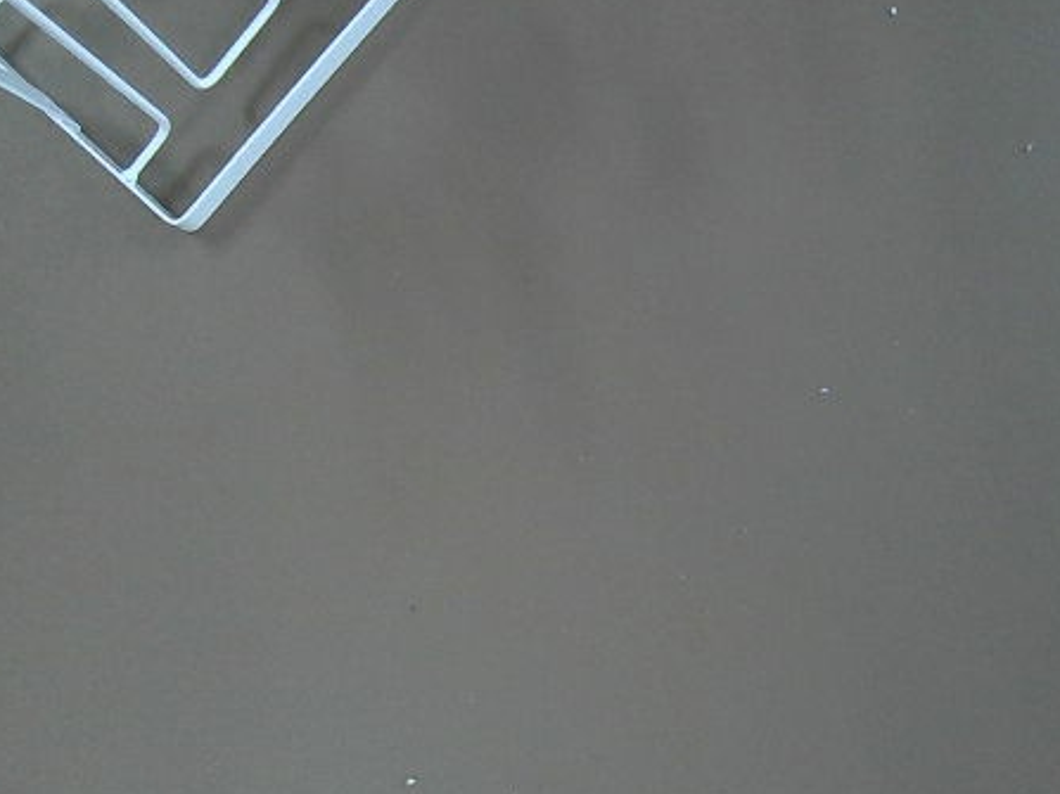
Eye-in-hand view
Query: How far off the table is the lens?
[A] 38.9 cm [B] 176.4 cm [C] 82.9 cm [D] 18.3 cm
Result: A
